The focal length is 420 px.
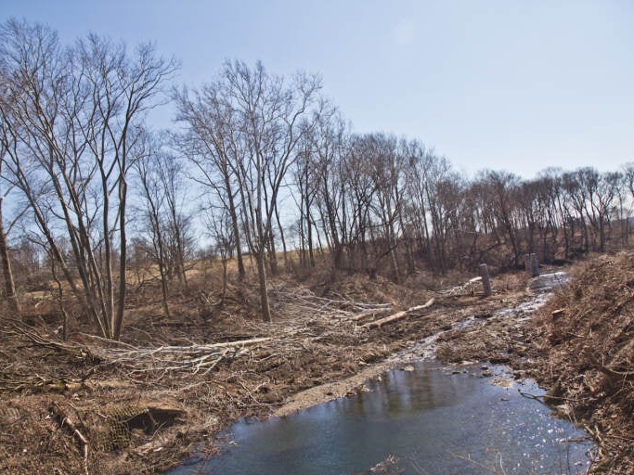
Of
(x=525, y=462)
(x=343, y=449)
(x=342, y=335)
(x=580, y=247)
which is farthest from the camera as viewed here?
(x=580, y=247)

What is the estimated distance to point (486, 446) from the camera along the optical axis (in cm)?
615

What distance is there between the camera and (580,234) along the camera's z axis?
209 ft

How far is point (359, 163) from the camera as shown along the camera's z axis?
30.3 meters

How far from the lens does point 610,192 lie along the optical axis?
58.4 metres

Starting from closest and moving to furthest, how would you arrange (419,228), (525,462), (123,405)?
(525,462)
(123,405)
(419,228)

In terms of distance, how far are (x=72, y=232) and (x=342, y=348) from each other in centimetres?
944

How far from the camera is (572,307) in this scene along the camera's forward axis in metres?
10.9

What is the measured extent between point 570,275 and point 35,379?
58.8 feet

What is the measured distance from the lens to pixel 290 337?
13.8 metres

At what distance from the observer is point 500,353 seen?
1100cm

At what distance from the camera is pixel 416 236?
158 ft

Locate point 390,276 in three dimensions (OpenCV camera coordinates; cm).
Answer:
(543, 287, 3132)

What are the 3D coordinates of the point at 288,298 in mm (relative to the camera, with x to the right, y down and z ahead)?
(-1345, 2823, 19369)

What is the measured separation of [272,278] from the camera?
26.3 meters

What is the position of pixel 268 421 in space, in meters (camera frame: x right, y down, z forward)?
(-0.98, 3.71, 8.39)

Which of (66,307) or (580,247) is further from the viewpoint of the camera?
(580,247)

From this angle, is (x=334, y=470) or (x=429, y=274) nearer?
(x=334, y=470)

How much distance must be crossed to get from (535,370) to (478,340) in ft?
12.4

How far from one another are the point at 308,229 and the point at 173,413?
91.1ft

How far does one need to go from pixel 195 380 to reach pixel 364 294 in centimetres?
1313

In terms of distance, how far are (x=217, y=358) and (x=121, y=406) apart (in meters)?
3.37

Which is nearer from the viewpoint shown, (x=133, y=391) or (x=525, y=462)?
(x=525, y=462)
